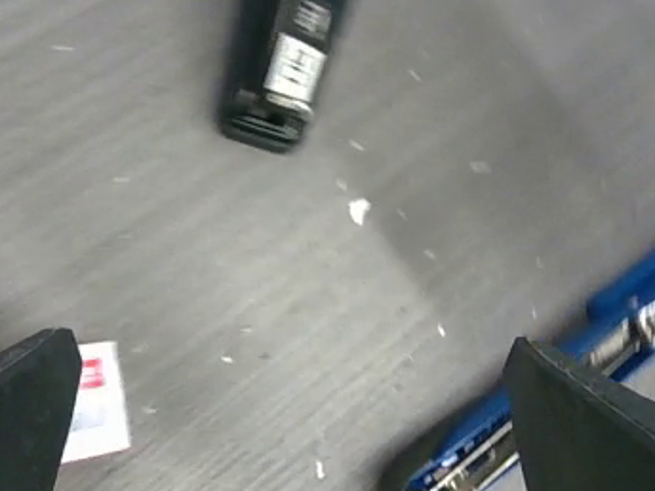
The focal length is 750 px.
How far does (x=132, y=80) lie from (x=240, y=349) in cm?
11.1

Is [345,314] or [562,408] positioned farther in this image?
[345,314]

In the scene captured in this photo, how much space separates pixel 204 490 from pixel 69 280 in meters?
0.092

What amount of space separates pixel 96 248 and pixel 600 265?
233mm

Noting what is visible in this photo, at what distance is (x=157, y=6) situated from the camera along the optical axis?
29.1cm

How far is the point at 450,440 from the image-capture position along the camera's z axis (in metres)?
0.297

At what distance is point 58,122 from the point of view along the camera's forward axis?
270 mm

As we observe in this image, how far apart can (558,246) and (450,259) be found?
0.195 feet

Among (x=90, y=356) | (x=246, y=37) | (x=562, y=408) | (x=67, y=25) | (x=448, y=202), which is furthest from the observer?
(x=448, y=202)

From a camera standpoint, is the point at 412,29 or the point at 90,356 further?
the point at 412,29

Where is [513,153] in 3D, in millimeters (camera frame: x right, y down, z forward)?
(85, -42, 348)

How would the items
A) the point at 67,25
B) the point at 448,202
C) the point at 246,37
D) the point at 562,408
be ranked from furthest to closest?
the point at 448,202, the point at 246,37, the point at 67,25, the point at 562,408

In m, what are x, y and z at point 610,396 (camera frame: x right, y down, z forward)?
(0.041, 0.022, 0.109)

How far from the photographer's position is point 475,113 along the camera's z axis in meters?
0.343

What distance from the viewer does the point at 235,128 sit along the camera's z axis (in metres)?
0.290

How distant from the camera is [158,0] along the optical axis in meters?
0.291

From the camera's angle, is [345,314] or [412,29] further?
[412,29]

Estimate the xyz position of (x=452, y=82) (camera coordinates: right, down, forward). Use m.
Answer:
(0.056, -0.073, 0.340)

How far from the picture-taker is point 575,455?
0.375 feet

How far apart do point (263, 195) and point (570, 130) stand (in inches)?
6.30

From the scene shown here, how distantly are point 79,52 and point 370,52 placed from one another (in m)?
0.122

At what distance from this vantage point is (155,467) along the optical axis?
26.8 centimetres

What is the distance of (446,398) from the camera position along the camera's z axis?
319 mm
